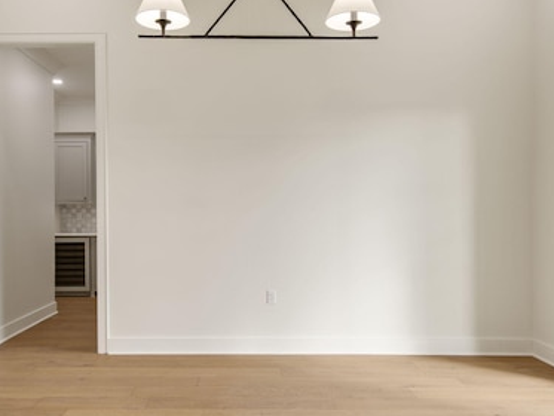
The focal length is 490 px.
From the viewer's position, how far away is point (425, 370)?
11.7 ft

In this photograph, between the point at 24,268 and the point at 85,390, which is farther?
the point at 24,268

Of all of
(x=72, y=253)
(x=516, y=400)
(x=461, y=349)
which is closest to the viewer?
(x=516, y=400)

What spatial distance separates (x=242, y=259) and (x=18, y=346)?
212 cm

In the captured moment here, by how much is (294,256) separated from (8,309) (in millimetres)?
2810

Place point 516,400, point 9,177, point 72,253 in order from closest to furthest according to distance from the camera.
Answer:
1. point 516,400
2. point 9,177
3. point 72,253

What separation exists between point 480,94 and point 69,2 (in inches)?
135

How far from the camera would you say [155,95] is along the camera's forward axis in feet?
13.2

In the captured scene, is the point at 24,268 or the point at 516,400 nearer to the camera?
the point at 516,400

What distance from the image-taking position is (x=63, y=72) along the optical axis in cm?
632

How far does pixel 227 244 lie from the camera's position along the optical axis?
4.02 m

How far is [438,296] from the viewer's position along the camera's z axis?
157 inches

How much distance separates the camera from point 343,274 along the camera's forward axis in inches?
157

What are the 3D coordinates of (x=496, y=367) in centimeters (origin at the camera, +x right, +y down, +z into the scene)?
(165, 120, 364)

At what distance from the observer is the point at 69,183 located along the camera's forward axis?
306 inches

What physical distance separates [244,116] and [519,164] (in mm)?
2273

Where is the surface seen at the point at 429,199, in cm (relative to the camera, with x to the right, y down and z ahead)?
(125, -6, 399)

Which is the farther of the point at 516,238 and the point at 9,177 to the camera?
the point at 9,177

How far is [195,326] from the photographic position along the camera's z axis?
3992mm

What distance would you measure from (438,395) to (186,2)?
11.5 ft

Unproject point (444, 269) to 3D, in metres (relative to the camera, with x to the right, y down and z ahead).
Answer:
(1.37, 0.51, 3.98)

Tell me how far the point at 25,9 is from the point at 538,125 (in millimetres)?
4232

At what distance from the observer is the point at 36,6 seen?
4023 mm
